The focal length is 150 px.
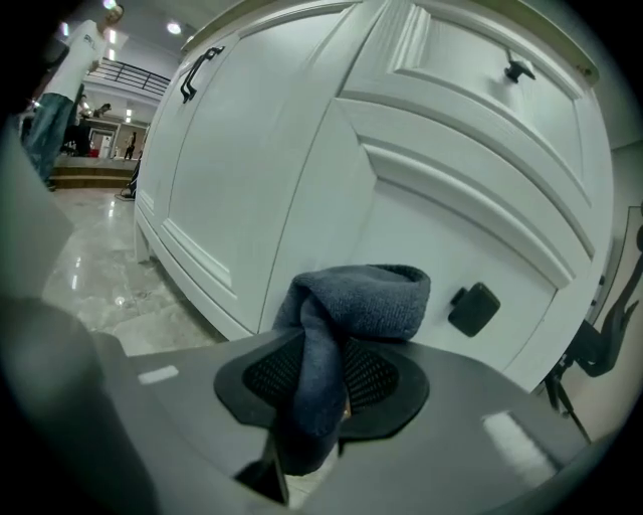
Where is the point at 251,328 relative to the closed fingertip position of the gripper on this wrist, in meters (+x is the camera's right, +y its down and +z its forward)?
(-0.064, 0.018, 0.022)

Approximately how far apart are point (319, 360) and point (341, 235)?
0.083m

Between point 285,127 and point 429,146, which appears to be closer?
point 429,146

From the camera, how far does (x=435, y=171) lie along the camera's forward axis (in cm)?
6.6

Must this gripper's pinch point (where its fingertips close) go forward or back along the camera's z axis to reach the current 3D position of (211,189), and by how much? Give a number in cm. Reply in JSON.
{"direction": "forward", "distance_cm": 2.0}

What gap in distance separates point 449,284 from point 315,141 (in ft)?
0.400

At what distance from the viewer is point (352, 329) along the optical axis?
0.275ft

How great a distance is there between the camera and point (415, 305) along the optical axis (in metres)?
0.074

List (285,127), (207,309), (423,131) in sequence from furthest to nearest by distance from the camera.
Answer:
1. (207,309)
2. (285,127)
3. (423,131)

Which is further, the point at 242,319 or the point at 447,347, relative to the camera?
the point at 242,319

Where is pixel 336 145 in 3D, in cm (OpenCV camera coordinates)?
(0.7, -6.8, 8.2)

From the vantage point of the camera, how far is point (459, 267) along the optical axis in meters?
0.070

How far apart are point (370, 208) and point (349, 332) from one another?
75mm

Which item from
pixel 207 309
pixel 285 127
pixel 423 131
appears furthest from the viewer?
pixel 207 309

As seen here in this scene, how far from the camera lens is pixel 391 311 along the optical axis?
0.075 metres

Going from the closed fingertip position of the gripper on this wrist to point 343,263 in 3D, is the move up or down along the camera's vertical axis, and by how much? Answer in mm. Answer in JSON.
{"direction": "up", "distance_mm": 47}

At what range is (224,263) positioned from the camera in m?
0.133

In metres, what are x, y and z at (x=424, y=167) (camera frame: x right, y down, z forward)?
(0.055, -0.048, 0.068)

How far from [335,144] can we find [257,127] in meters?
0.076

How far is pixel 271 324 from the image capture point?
0.392ft

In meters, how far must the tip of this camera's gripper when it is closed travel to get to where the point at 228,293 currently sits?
0.093

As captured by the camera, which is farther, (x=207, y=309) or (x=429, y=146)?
(x=207, y=309)

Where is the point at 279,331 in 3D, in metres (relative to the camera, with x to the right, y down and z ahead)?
(-0.029, 0.050, 0.089)

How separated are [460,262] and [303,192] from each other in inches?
4.13

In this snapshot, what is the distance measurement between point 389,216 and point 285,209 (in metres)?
0.067

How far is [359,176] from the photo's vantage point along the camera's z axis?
8.1 cm

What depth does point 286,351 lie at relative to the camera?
74 millimetres
